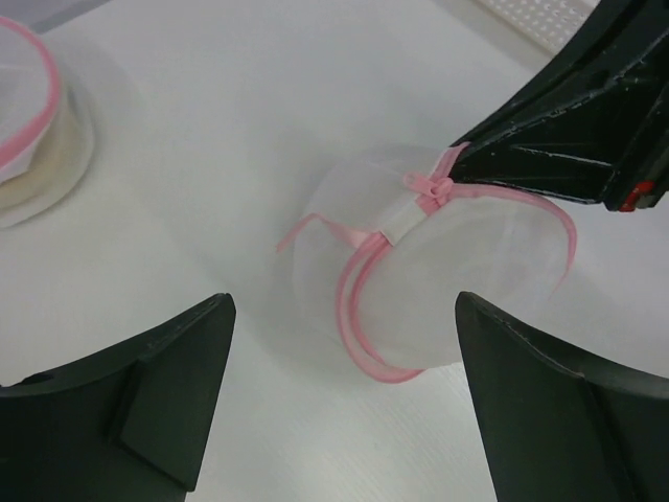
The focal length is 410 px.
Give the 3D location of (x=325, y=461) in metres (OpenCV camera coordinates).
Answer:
(-0.012, 0.171, 0.331)

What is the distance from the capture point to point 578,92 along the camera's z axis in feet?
0.582

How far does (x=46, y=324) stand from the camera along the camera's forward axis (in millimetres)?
335

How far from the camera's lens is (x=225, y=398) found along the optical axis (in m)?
0.335

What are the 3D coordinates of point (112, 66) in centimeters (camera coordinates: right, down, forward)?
(-23.0, -18.7, 40.9)

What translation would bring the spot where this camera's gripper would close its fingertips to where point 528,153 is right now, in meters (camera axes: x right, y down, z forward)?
(0.093, -0.068, 0.053)

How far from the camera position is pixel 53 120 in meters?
0.302

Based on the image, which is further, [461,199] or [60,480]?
[461,199]

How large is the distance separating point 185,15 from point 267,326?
1.135 ft

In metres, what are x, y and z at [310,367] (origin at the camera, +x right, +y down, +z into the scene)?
(-0.025, 0.099, 0.350)

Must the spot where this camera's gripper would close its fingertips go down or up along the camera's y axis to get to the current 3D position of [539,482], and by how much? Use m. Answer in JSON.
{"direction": "down", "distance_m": 0.030}

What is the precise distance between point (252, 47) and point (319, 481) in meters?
0.424

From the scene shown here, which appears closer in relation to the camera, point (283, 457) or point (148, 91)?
point (283, 457)

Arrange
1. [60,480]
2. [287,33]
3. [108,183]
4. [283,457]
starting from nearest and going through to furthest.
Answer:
[60,480], [283,457], [108,183], [287,33]

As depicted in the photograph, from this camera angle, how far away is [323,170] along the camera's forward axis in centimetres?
40.0

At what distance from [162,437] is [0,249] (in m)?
0.361

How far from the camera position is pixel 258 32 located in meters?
0.439

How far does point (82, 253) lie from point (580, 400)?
391 millimetres

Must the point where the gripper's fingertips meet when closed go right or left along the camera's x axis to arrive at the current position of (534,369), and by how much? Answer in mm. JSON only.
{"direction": "right", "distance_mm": 41}

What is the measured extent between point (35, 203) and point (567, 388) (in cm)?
40.3

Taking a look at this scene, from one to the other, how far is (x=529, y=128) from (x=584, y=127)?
0.024 metres

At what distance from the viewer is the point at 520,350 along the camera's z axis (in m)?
0.093

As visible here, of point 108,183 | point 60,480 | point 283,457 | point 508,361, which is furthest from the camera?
point 108,183

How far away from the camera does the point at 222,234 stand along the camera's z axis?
0.373 m

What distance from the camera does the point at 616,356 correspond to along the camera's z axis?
383 mm

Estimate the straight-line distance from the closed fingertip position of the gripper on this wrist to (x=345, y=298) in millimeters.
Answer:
103

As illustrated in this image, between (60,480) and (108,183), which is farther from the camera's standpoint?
(108,183)
